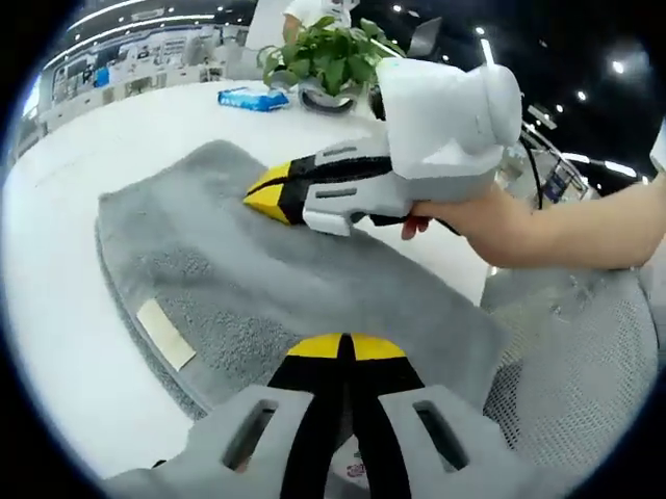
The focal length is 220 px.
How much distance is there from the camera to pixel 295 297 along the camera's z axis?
129mm

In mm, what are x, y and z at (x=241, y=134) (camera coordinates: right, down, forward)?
(-162, -176, 303)

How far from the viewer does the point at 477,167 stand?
0.087m

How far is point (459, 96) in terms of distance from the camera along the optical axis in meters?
0.067

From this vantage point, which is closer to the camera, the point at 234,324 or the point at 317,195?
the point at 234,324

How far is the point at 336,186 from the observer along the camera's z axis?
0.141 metres

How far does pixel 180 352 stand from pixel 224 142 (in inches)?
8.28

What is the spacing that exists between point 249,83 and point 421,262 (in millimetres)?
1035

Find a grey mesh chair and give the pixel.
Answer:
(583,353)

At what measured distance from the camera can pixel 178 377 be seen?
3.06 inches

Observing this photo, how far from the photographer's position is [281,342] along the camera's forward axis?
0.113 metres

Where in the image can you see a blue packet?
[253, 99]

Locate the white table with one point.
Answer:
[61, 260]

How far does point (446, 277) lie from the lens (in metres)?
0.212

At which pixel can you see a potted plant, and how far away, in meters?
[331,56], 0.393 meters

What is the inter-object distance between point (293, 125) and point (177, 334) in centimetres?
41.9

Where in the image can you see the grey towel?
(311, 282)

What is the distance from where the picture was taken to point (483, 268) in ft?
0.821

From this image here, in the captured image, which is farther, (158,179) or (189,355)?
(158,179)

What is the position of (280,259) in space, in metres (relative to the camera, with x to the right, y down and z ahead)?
(-0.041, 0.011, 0.145)

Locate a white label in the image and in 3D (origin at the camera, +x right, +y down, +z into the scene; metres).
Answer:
[163,334], at (-0.103, 0.053, 0.089)

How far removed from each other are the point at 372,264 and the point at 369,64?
519mm

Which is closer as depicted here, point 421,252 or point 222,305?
point 222,305
